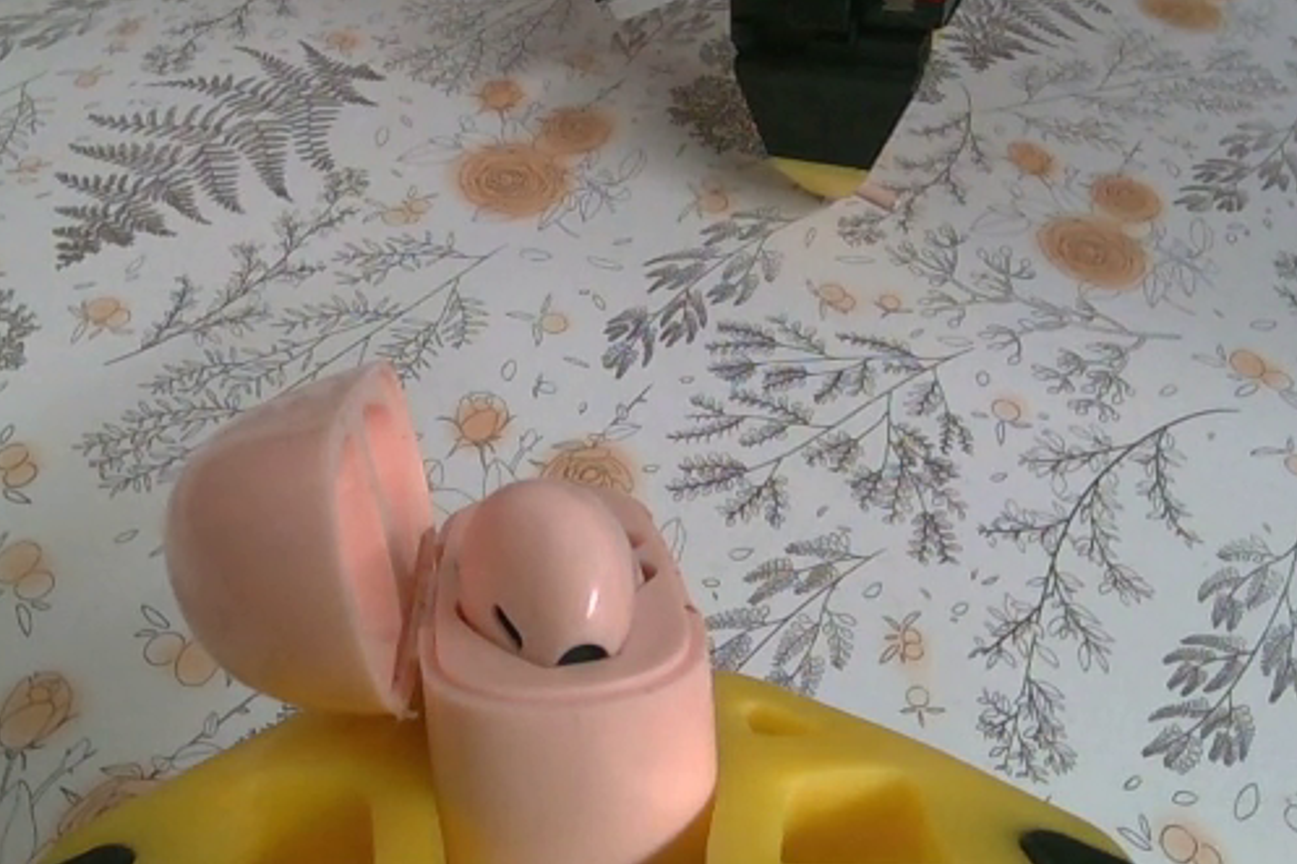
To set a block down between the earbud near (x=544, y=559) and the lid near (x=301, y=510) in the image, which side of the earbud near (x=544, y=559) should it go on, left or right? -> left
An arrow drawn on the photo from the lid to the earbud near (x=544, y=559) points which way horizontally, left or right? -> right
